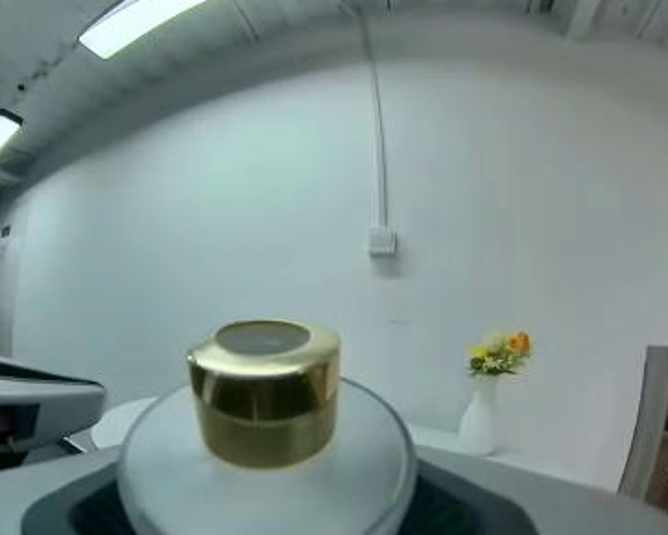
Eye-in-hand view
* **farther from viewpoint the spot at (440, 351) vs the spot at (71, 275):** The spot at (71, 275).
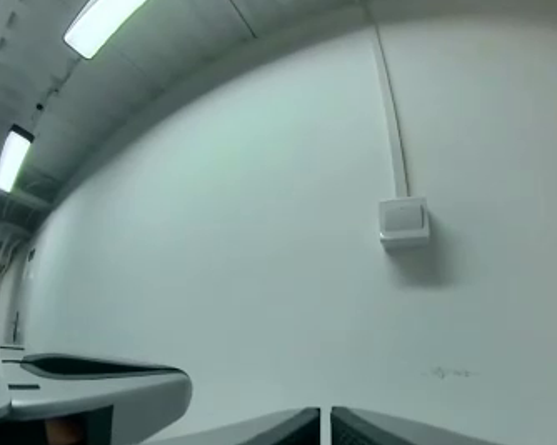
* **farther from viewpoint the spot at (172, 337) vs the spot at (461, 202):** The spot at (172, 337).
